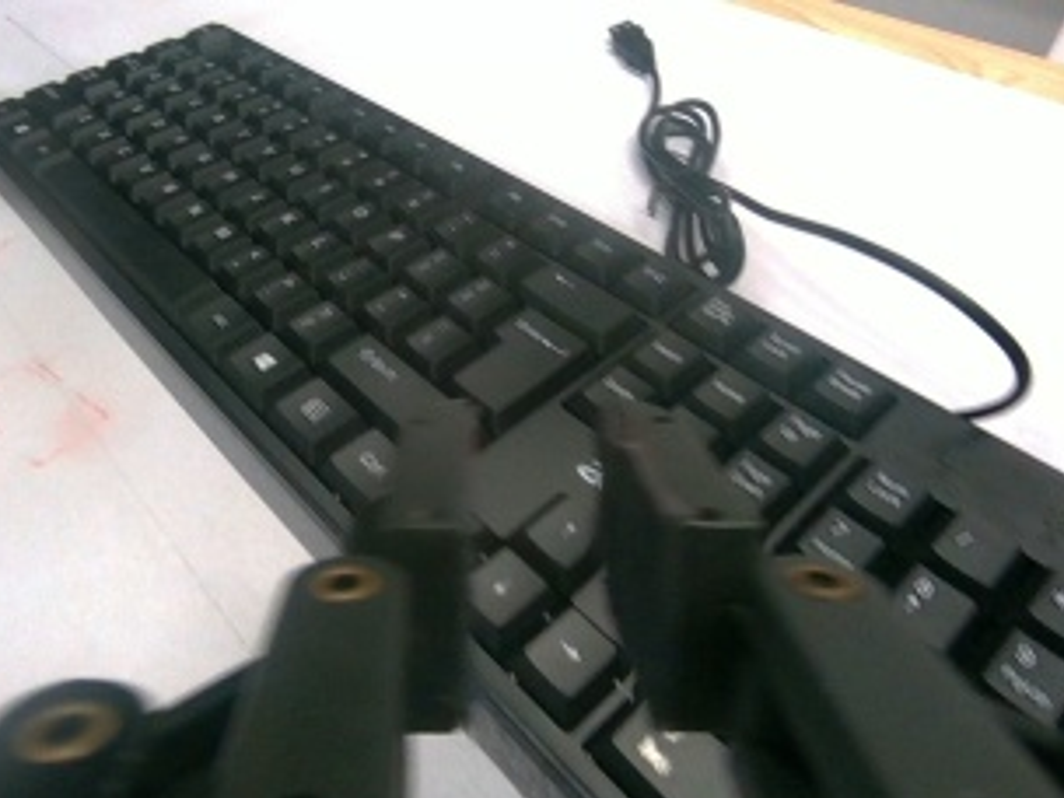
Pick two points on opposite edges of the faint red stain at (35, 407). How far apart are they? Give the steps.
True span ~ 2.5 cm
Edges: (9, 443), (59, 375)
Apparent span = sqrt((59 - 9)**2 + (443 - 375)**2) = 84 px
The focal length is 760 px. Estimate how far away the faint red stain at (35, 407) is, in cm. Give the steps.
Depth = focal length * true span / apparent span = 760 * 2.5 / 84 = 22.6 cm
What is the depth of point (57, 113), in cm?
30.9
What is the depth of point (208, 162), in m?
0.273
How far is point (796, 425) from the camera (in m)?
0.177
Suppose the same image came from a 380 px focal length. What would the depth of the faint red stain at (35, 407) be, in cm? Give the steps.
Depth = focal length * true span / apparent span = 380 * 2.5 / 84 = 11.3 cm
